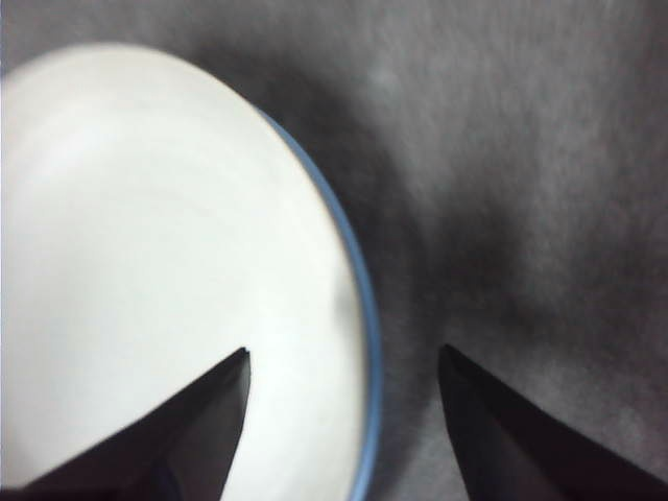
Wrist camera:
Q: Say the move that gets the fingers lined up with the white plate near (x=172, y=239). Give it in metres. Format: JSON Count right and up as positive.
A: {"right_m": -0.066, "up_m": 0.010}
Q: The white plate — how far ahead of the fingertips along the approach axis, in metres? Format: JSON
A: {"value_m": 0.067}
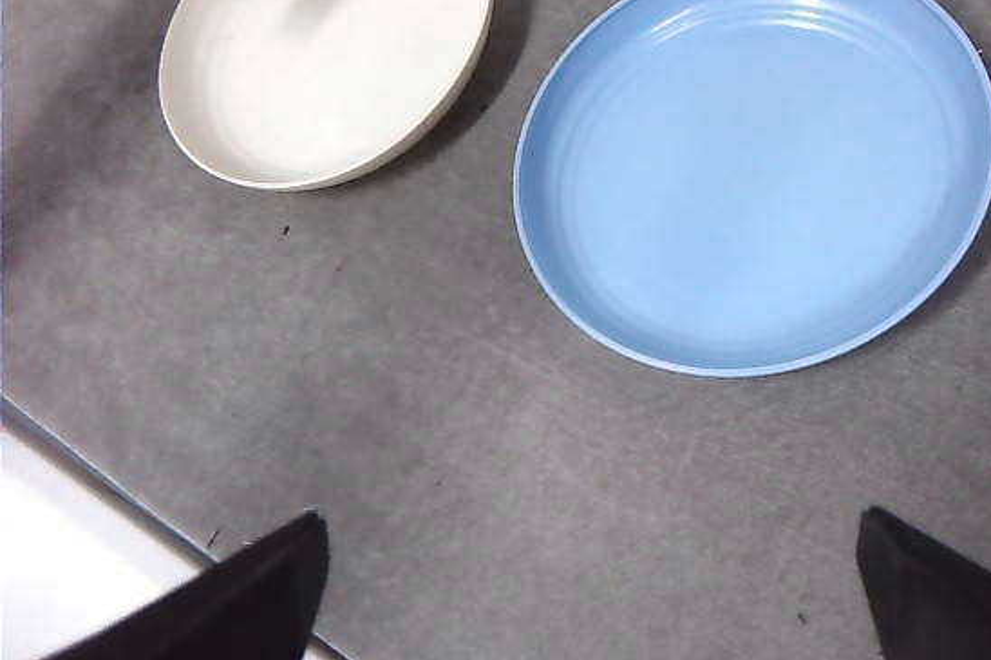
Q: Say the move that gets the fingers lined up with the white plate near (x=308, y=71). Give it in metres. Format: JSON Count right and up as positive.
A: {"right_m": -0.157, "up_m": 0.047}
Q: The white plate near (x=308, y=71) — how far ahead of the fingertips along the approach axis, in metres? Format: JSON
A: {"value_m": 0.372}
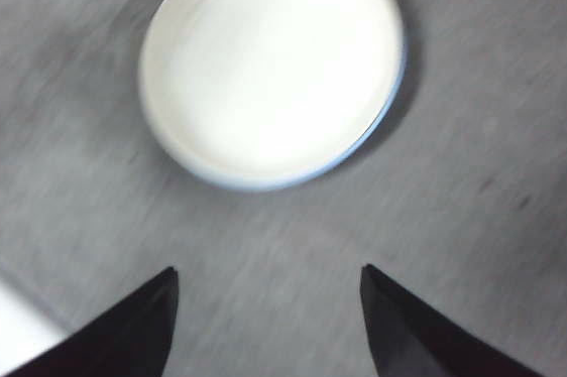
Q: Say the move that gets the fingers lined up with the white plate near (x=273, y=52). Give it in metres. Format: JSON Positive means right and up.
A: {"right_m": 0.005, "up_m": 0.029}
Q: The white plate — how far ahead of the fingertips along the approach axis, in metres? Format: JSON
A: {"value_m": 0.275}
